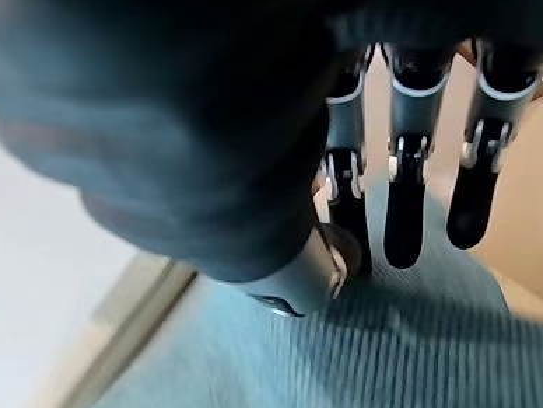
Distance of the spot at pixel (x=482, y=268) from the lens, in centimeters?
14
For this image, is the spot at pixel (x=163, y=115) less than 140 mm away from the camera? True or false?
true
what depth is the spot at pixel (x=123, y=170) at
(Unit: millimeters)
69
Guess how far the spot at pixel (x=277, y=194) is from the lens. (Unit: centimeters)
7
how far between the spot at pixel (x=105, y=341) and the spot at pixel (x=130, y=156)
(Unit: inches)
14
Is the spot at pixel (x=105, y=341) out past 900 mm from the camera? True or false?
false
